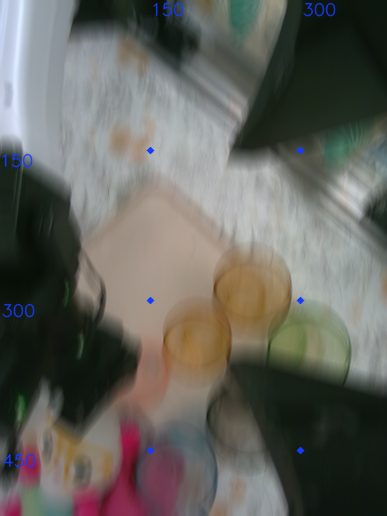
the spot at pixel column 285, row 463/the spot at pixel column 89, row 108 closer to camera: the spot at pixel column 285, row 463
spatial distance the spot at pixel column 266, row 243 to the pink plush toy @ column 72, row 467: 39.6 cm
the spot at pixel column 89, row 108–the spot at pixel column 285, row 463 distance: 62.5 cm
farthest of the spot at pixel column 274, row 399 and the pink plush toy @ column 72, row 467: the pink plush toy @ column 72, row 467
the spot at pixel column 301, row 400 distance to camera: 10.2 cm
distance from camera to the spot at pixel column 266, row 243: 48.9 cm
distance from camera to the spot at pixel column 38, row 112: 20.4 cm
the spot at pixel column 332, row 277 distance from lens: 47.0 cm
